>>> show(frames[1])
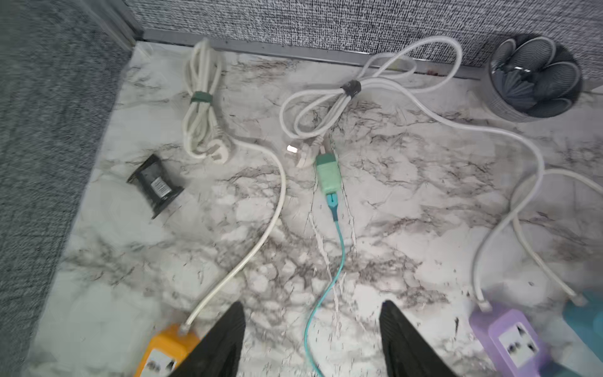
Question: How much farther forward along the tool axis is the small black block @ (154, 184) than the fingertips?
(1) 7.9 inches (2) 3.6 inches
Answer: (1) 7.9 inches

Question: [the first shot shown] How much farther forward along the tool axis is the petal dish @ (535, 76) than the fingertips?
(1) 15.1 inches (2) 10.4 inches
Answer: (2) 10.4 inches

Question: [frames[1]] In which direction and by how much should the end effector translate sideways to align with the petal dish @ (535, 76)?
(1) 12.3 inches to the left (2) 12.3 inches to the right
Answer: (2) 12.3 inches to the right

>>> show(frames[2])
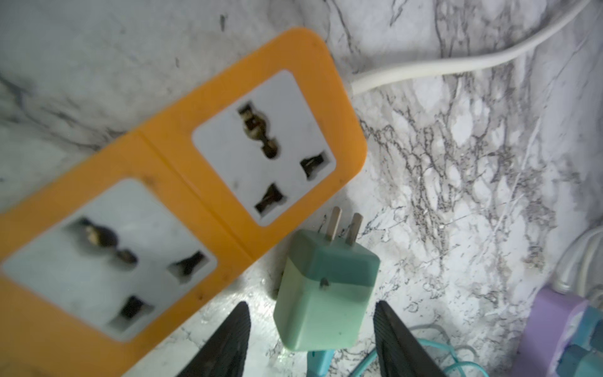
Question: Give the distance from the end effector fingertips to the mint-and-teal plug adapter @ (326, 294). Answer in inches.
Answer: 0.5 inches.

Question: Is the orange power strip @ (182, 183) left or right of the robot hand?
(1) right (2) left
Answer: (2) left

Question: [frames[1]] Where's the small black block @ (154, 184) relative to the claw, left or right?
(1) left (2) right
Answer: (1) left

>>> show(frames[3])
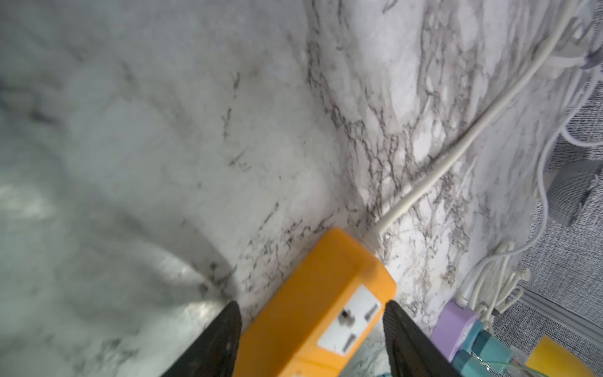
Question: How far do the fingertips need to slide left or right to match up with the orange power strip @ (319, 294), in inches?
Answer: 0.2 inches to the right.

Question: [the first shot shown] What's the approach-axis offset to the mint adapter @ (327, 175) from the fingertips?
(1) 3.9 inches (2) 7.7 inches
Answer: (2) 7.7 inches

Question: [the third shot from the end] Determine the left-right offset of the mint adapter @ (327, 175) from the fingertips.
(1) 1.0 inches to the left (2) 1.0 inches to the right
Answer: (2) 1.0 inches to the right

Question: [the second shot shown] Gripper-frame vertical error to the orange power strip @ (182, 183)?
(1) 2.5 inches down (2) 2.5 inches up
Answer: (2) 2.5 inches up

